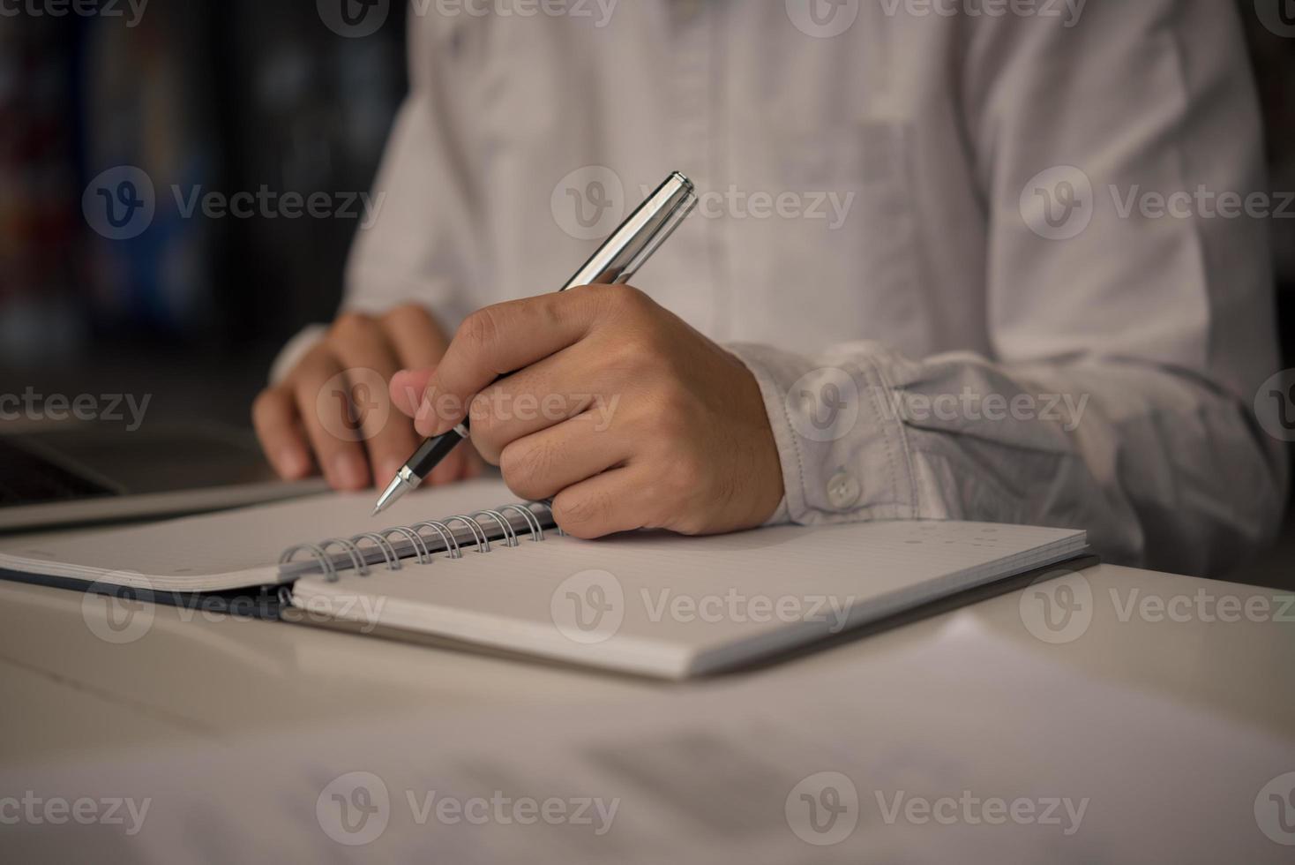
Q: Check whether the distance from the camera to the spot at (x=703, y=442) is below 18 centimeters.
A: No.
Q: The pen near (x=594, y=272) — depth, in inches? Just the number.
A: 19.4
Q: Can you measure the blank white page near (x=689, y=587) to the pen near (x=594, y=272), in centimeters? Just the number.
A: 14.0
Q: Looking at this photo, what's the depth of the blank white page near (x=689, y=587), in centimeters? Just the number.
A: 38.9
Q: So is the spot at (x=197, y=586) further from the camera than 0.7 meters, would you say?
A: No.
